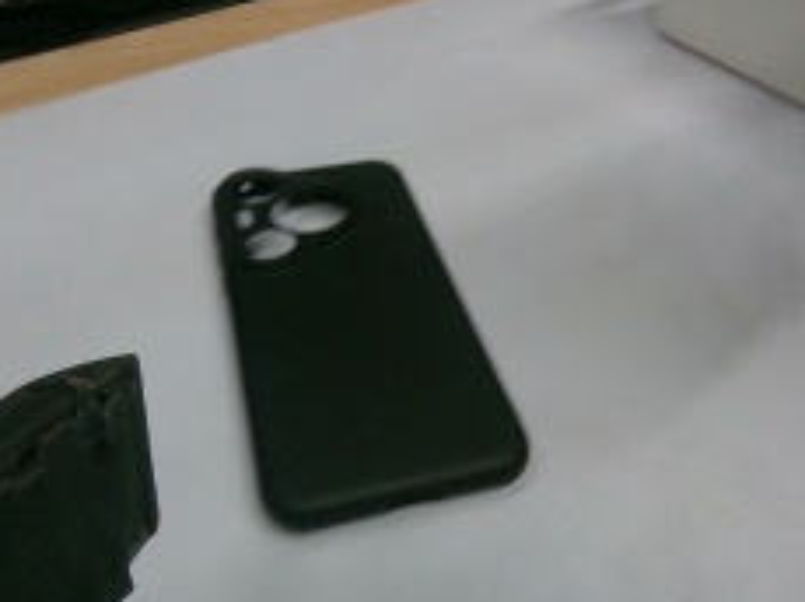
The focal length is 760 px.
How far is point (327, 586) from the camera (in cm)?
19.6
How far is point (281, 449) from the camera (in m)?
0.213
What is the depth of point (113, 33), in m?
1.795
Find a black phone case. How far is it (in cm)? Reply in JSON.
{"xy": [386, 428], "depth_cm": 22.0}
